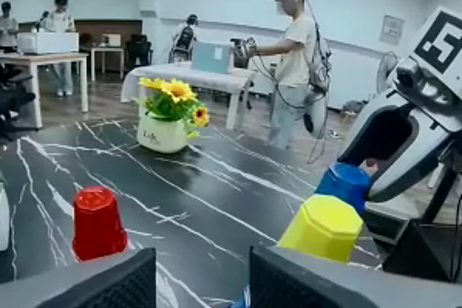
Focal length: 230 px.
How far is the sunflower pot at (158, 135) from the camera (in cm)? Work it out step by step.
True size ≈ 12.5 cm
Edge pixels: (137, 129), (188, 139)
Apparent size = √((188 − 137)² + (139 − 129)²) = 52 px
Depth = focal length × true size ÷ apparent size = 230 × 12.5 ÷ 52 = 55.3 cm
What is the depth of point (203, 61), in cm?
195.0
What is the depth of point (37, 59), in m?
2.095
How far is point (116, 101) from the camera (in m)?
3.528
